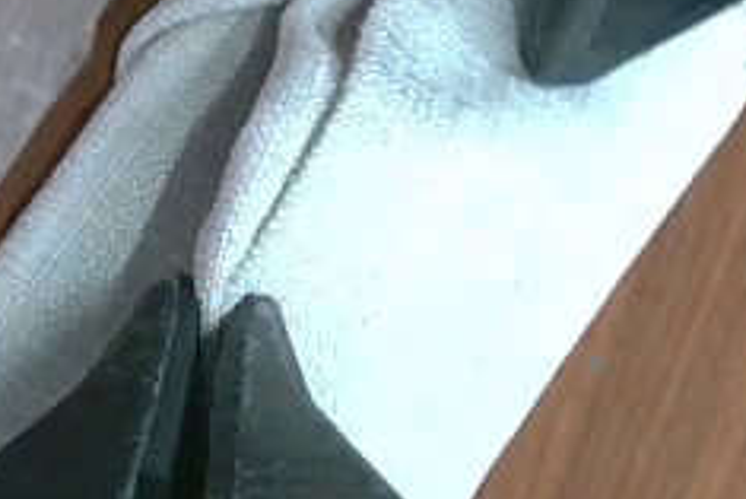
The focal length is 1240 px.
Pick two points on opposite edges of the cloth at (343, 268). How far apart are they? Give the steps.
Physical size: about 7.7 cm
Opposite edges: (101, 104), (535, 399)
Apparent size = sqrt((535 - 101)^2 + (399 - 104)^2) = 525 px
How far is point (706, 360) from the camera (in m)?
0.238
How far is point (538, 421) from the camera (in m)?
0.216
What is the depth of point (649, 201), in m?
0.184
